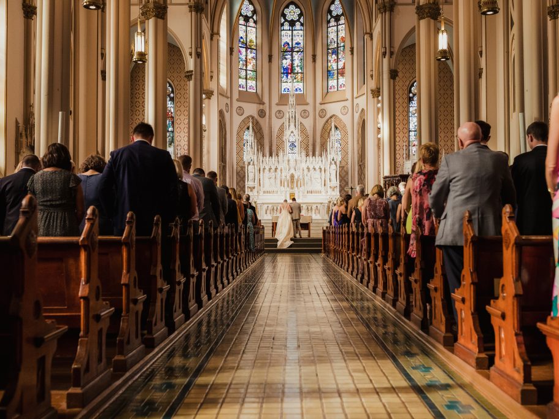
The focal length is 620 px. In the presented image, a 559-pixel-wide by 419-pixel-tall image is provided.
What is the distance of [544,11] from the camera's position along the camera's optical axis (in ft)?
29.3

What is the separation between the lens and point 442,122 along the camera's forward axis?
86.5ft

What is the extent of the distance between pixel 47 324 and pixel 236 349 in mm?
2106

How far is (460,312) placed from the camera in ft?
14.2

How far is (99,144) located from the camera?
1521 centimetres

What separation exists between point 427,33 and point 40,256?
14370mm

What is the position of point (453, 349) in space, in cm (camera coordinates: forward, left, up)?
(458, -128, -104)

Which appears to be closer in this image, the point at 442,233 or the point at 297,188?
the point at 442,233

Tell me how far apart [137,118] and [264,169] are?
6122mm

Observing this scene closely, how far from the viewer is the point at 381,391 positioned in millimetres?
3625

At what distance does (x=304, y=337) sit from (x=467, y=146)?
210 cm

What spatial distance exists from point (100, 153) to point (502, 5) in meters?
11.7

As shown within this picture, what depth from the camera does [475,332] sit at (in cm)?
398

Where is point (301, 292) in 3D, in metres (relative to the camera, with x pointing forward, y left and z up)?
(8.68, -0.31, -1.16)

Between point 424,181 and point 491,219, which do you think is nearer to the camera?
point 491,219

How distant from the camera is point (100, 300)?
3631 millimetres

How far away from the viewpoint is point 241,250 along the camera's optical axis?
1295 cm

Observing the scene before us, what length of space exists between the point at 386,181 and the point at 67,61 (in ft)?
41.7

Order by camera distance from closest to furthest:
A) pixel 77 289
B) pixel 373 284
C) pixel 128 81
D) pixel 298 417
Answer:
pixel 298 417 → pixel 77 289 → pixel 373 284 → pixel 128 81

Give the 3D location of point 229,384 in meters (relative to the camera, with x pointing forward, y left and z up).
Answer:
(3.78, 0.31, -1.06)

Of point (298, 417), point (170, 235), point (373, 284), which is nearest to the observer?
point (298, 417)

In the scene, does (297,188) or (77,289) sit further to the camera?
(297,188)

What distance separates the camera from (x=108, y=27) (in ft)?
44.6
